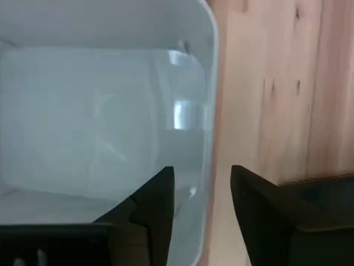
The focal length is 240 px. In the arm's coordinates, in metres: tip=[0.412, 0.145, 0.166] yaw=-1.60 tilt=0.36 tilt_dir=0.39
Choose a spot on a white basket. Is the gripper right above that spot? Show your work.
White basket: pixel (89, 110)
Going straight down, the gripper lands at: (211, 149)
Error right in the image ≈ -0.146 m
Error up in the image ≈ 0.045 m
Image right, in the arm's axes = (cos(yaw), sin(yaw)) = (cos(-1.60), sin(-1.60)) = (-0.029, -1.000)
Image up, in the arm's axes = (-sin(yaw), cos(yaw)) = (1.000, -0.029)
Move = error right × image right + error up × image up = -0.146 × (-0.029, -1.000) + 0.045 × (1.000, -0.029) = (0.049, 0.145) m
Goal = tip + move = (0.412, 0.145) + (0.049, 0.145) = (0.461, 0.290) m
Distance to move = √(0.049² + 0.145²) = 0.153 m
Lined up (within 0.02 m)? 0.153 ≥ 0.02, so no
